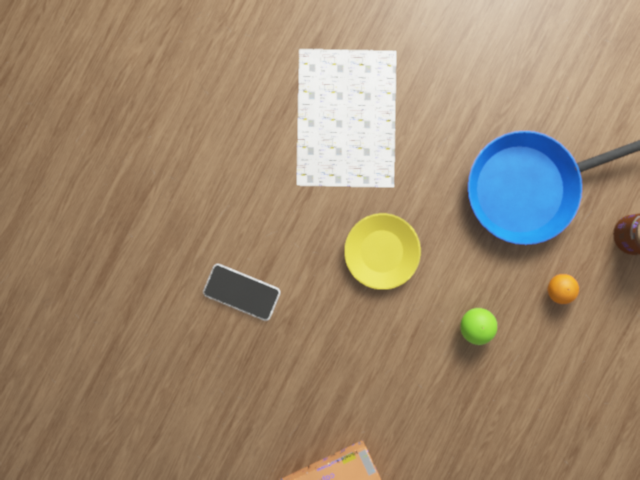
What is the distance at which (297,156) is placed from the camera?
1649mm

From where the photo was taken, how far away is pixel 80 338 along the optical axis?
163.5cm

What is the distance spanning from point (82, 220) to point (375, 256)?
25.09 inches

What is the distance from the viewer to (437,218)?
1646 mm

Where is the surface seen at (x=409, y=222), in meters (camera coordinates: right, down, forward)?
(0.194, -0.038, 1.645)

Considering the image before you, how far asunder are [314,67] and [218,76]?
0.210 metres

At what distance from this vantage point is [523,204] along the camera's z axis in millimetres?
1643

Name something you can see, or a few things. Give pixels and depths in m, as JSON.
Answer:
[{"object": "plate", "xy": [382, 251], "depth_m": 1.639}, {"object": "pan", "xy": [530, 185], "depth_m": 1.645}]

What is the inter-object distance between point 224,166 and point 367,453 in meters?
0.678

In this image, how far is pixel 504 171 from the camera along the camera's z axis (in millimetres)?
1646

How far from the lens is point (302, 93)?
65.13 inches

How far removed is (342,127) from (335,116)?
2.8cm

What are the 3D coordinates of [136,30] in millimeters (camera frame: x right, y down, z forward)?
(-400, -457, 1658)

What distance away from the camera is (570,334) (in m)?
1.638

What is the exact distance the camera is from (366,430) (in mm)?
1630
